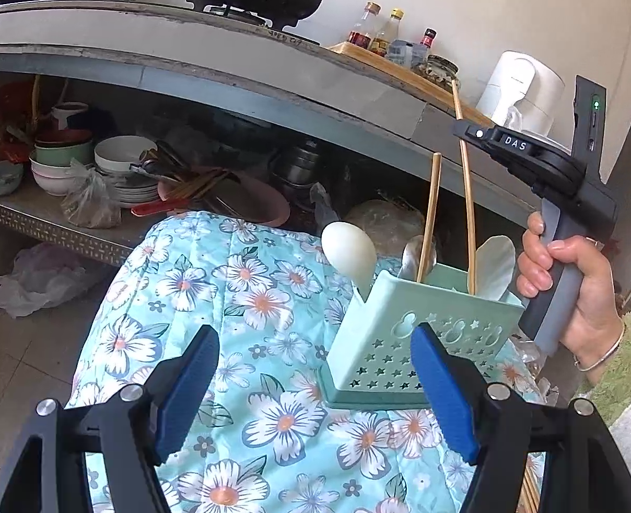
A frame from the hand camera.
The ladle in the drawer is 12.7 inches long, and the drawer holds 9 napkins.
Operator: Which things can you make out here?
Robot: There is a green utensil holder with spoons and chopsticks, a flowery cloth, stacked bowls, plastic bags, some bottles, a white appliance, and a hand holding a black and grey device.
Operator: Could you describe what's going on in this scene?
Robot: This looks like a kitchen, with a utensil holder standing on a surface covered by a blue flowery cloth. A hand on the right grips a black and grey device, while dark gripper jaws with blue pads reach in from the bottom. Behind them, bowls and other kitchenware sit under a counter that has bottles and a white appliance on top.
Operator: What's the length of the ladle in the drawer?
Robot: The ladle in the drawer is 12.7 inches long.
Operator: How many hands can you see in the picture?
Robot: Just one.
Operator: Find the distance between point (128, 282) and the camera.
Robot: Depth: 32.5 centimetres.
